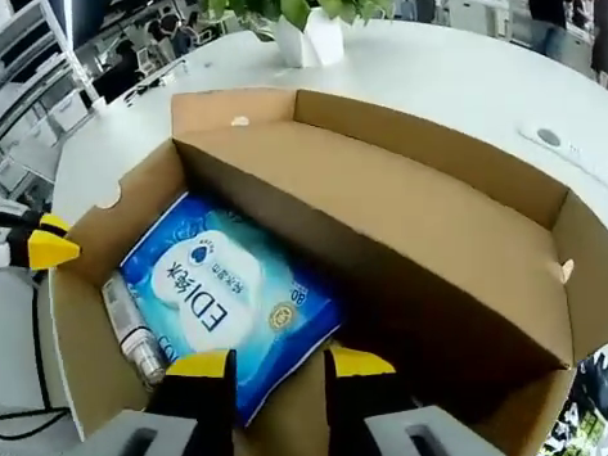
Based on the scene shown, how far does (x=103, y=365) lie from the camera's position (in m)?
0.122

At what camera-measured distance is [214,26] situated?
13.725 feet

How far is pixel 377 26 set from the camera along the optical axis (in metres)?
0.687

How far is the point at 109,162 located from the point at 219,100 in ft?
1.351

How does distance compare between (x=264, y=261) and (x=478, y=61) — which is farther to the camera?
(x=478, y=61)

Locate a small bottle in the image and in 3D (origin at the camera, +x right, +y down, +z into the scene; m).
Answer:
[131,333], at (-0.126, 0.079, 0.160)

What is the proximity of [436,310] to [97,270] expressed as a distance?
10.14 inches

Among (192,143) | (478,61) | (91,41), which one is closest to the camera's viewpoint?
(192,143)

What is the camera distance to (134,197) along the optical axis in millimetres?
197

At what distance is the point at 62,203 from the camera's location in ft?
1.400

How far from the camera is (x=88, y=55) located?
3480 mm

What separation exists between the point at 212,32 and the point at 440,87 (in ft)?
19.061

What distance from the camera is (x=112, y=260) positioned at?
0.200 metres

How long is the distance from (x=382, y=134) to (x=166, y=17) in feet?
20.529

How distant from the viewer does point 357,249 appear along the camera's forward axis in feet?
0.371

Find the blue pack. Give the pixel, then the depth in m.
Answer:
(221, 288), 0.169 m

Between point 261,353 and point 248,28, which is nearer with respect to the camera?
point 261,353

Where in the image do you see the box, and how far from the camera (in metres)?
(422, 224), 0.116 metres

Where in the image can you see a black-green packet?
(581, 436)

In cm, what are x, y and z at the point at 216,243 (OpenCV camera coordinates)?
(-6.5, 1.1, 19.5)

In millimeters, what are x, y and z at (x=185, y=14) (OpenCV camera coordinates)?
(-2303, -4461, 3892)
